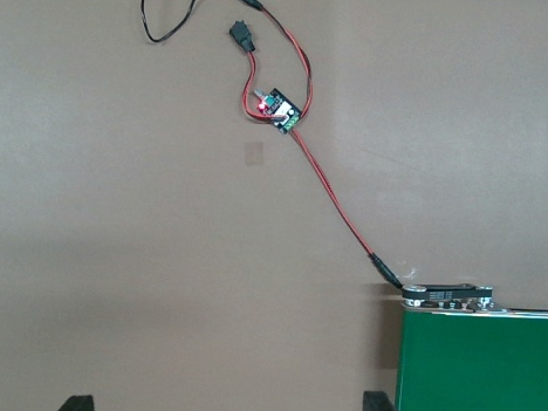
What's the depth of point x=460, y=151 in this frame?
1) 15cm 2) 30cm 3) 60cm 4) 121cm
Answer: 3
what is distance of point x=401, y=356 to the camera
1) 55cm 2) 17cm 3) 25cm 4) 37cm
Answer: 1
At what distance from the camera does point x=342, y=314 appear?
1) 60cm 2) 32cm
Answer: 1
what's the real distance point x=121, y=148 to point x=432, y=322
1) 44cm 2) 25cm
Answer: 1
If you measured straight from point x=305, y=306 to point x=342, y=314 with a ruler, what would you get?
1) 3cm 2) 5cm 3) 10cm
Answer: 2
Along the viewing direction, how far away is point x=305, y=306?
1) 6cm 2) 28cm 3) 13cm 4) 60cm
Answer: 4
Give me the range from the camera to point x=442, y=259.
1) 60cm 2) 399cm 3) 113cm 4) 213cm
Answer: 1
